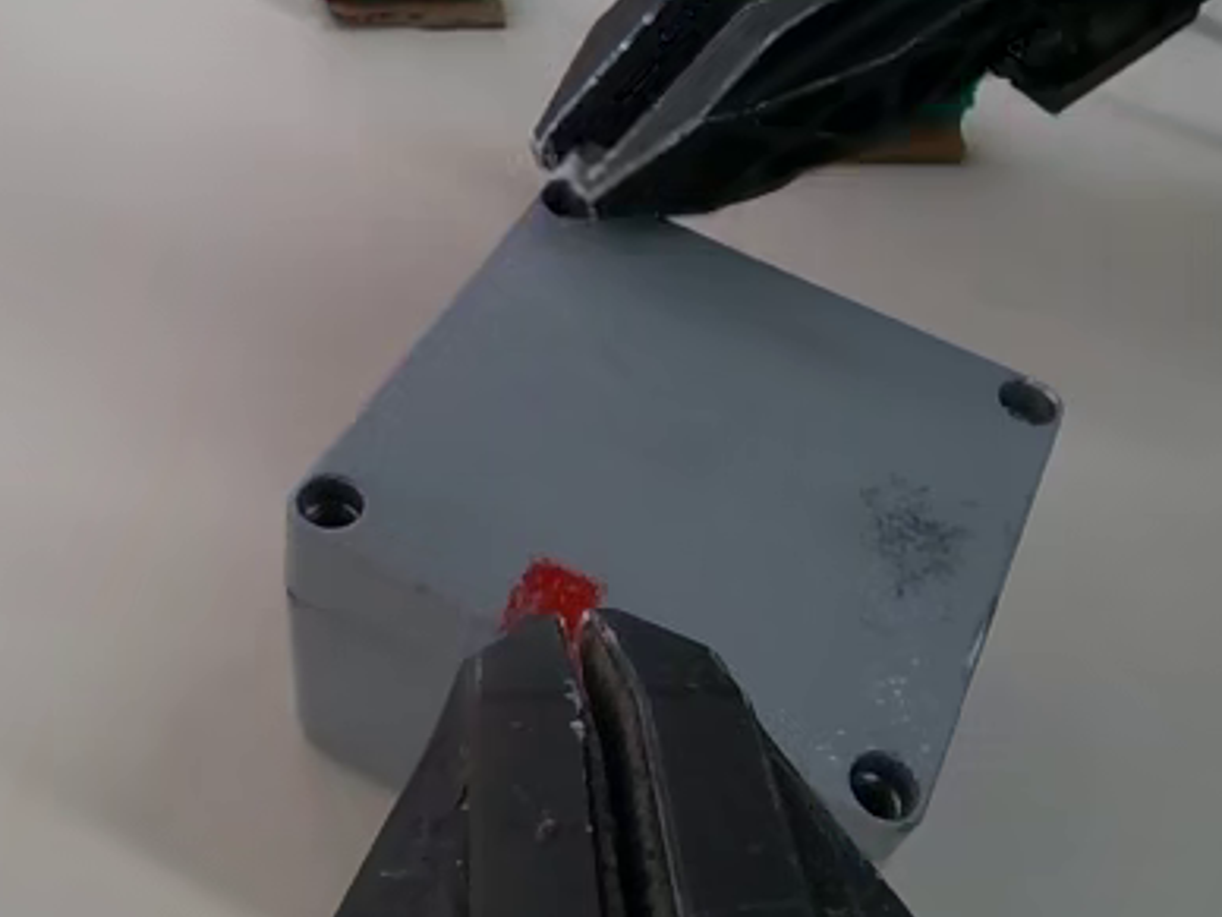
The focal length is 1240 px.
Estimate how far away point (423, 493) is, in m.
0.143
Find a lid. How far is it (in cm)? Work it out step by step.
Pixel: (707, 480)
Endpoints: (396, 375), (989, 614)
Size in pixels = √((989 − 396)² + (614 − 375)²) = 639 px
True size ≈ 7.4 cm
Depth = focal length × true size / size in pixels = 1240 × 7.4 / 639 = 14.4 cm
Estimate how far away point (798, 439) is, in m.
0.148
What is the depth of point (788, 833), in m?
0.067
